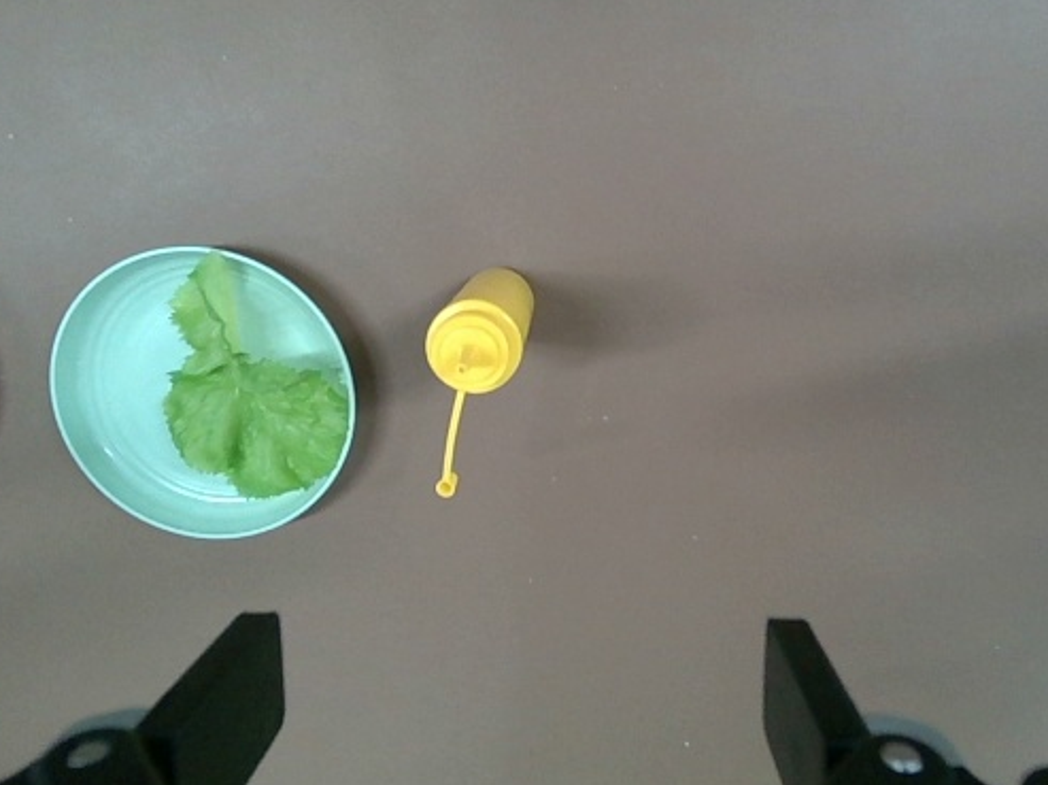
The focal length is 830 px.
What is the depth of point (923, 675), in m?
0.606
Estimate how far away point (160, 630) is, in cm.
60.1
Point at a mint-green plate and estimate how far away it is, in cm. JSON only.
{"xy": [120, 345], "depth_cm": 54.7}
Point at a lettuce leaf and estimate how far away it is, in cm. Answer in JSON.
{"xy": [262, 424], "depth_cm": 54.8}
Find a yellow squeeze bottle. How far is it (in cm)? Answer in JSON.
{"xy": [479, 332], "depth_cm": 39.9}
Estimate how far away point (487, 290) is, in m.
0.465
